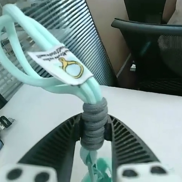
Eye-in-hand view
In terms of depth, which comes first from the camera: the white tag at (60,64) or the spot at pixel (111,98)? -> The closer one is the white tag at (60,64).
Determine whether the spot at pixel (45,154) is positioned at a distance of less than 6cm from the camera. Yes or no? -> no
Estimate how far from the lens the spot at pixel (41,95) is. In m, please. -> Roughly 0.649m.
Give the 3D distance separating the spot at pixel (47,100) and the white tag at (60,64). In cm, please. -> 53.4cm or so.
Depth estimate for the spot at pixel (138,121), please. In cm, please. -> Maybe 46.0cm.
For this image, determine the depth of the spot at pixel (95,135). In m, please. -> It's about 0.127m away.
